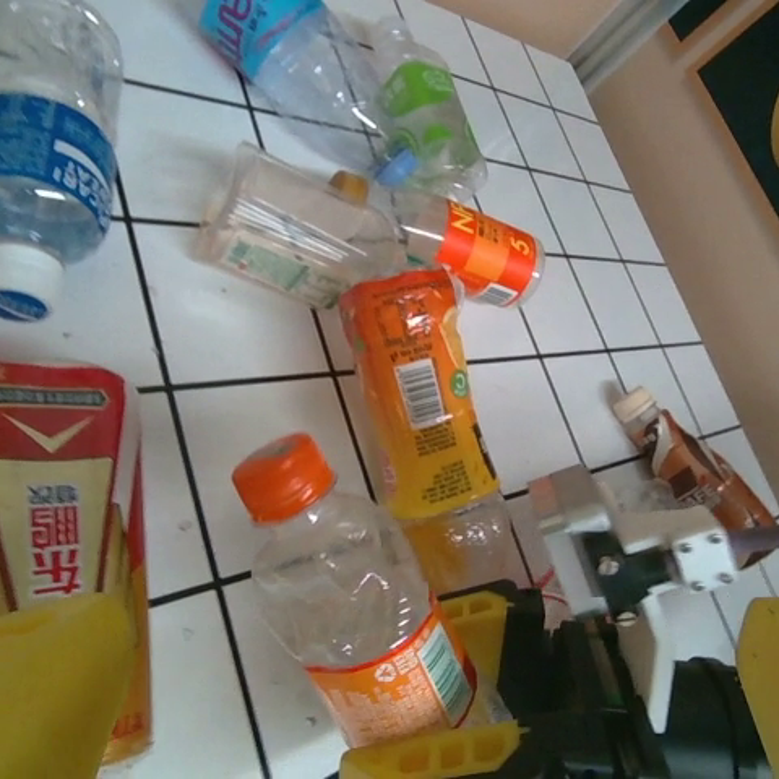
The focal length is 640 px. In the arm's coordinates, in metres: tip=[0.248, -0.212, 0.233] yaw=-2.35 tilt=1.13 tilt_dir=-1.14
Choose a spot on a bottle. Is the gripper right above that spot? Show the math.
Bottle: at (30, 166)
Going straight down, the gripper lands at: (79, 718)
Gap right in the picture ≈ -0.085 m
Gap up in the picture ≈ 0.191 m
Picture right, in the arm's axes = (cos(yaw), sin(yaw)) = (cos(-2.35), sin(-2.35)) = (-0.703, -0.711)
Picture up, in the arm's axes = (-sin(yaw), cos(yaw)) = (0.711, -0.703)
Move = gap right * picture right + gap up * picture up = -0.085 * (-0.703, -0.711) + 0.191 * (0.711, -0.703) = (0.196, -0.074) m
New position = tip + move = (0.248, -0.212) + (0.196, -0.074) = (0.444, -0.286) m
Length of the move = sqrt(0.196^2 + (-0.074)^2) = 0.210 m
Lined up (within 0.02 m)? 0.210 >= 0.02, so no
